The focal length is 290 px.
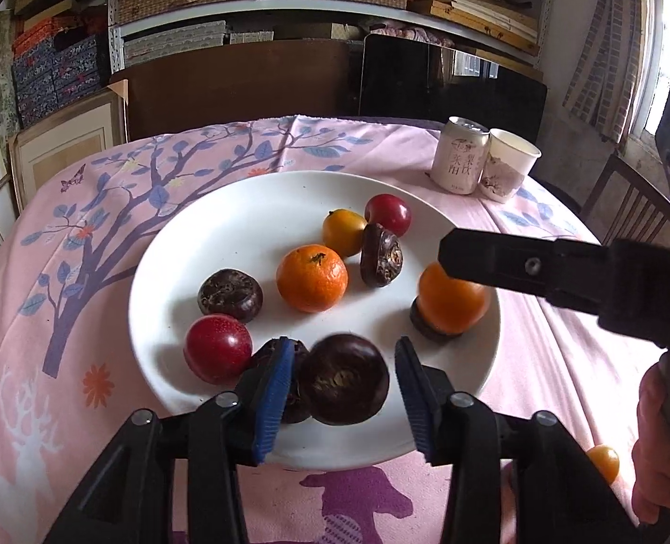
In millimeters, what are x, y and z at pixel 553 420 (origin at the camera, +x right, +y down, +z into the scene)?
(63, 43, 58)

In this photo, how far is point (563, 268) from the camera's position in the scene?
6.6 centimetres

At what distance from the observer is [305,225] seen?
26.0 cm

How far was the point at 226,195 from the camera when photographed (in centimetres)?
24.5

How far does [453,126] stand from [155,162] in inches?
15.98

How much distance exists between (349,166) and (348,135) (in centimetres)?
11.1

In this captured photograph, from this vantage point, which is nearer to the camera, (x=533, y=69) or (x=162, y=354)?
(x=162, y=354)

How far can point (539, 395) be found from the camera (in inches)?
6.40

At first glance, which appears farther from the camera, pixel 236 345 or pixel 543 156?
pixel 543 156

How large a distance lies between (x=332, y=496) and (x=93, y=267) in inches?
10.90

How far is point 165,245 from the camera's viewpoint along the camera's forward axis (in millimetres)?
195

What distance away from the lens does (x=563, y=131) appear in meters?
0.99

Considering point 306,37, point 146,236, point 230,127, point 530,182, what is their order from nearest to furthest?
1. point 146,236
2. point 530,182
3. point 230,127
4. point 306,37

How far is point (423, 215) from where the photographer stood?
25.5cm

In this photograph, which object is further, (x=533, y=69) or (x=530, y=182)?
(x=533, y=69)

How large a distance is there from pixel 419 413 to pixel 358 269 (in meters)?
0.15

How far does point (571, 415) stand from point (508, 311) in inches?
4.23

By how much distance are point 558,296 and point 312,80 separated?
1083mm

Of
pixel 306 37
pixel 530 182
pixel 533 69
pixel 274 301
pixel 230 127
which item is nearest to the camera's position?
pixel 274 301

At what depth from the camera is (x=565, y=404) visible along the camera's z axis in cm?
15.4

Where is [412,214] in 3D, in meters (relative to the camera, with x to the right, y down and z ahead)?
(0.071, -0.053, 0.260)

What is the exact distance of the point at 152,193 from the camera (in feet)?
0.98

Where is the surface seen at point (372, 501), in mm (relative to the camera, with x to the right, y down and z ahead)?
(19, 123, 120)
